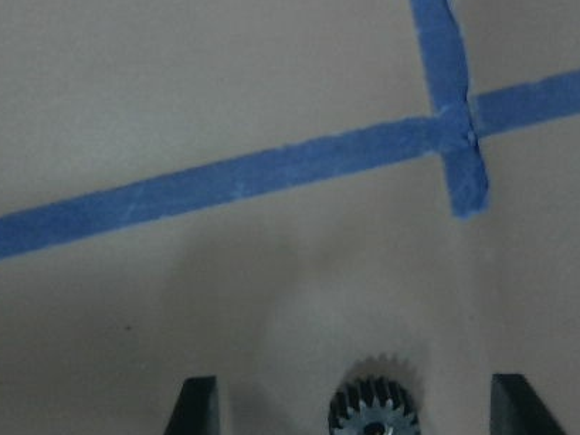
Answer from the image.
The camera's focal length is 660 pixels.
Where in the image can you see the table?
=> [57, 41]
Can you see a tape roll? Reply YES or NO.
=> NO.
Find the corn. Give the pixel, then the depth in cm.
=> Not in the image.
